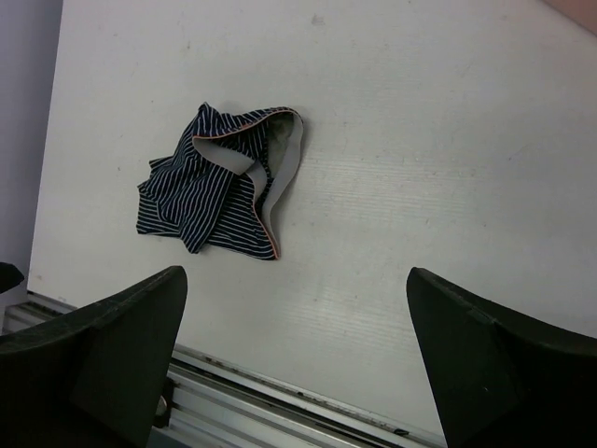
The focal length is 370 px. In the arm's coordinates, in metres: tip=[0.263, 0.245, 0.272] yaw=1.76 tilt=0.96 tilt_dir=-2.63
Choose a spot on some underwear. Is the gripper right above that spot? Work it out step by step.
Underwear: pixel (212, 193)
Where the gripper would land: (397, 246)
Offset right in the image ≈ -0.219 m
Offset up in the image ≈ 0.061 m
Image right, in the arm's axes = (cos(yaw), sin(yaw)) = (cos(1.76), sin(1.76)) = (-0.188, 0.982)
Image up, in the arm's axes = (-sin(yaw), cos(yaw)) = (-0.982, -0.188)
Move = offset right × image right + offset up × image up = -0.219 × (-0.188, 0.982) + 0.061 × (-0.982, -0.188) = (-0.019, -0.227) m
Target = tip + move = (0.263, 0.245) + (-0.019, -0.227) = (0.244, 0.018) m
Length of the move = √((-0.019)² + (-0.227)²) = 0.228 m
Lined up (within 0.02 m)? 0.228 ≥ 0.02, so no
